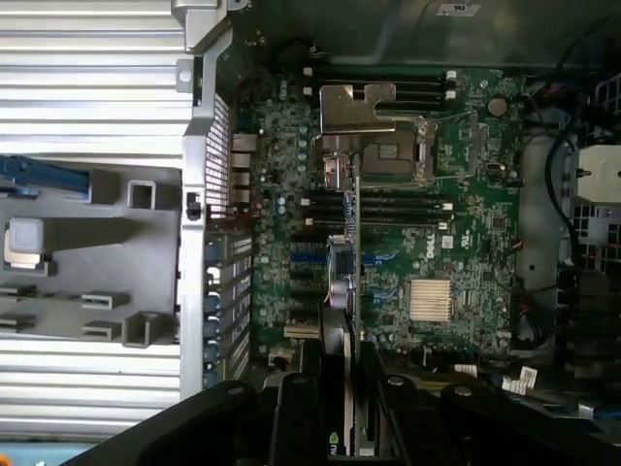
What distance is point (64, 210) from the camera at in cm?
Looks like 44 centimetres.
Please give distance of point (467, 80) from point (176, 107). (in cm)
Roughly 32 centimetres in a straight line.
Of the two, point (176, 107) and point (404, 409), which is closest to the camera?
The nearer one is point (404, 409).
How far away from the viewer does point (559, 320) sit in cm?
It's roughly 36 centimetres from the lens.
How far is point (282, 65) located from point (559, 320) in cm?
About 38 centimetres apart.
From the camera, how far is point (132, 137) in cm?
Roughly 45 centimetres from the viewpoint.
